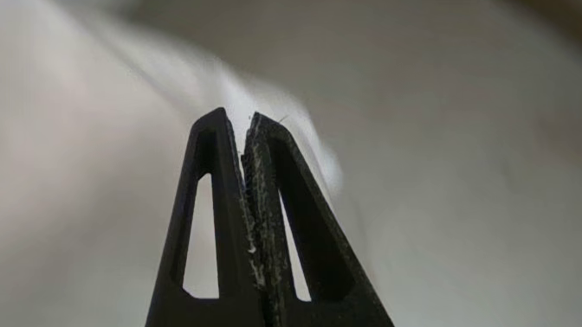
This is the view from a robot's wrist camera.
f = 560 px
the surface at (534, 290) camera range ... 71.4 cm.
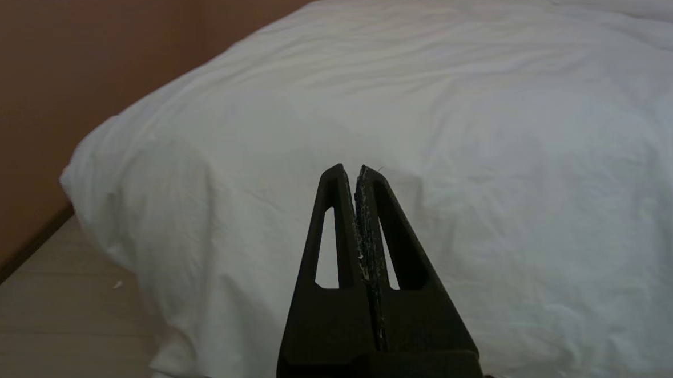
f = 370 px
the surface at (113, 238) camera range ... 57.4 cm.
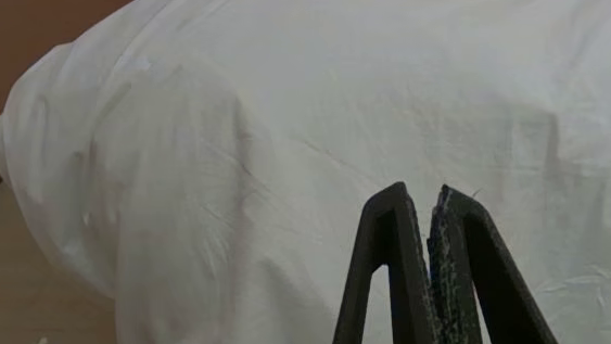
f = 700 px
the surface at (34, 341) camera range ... 116.7 cm.
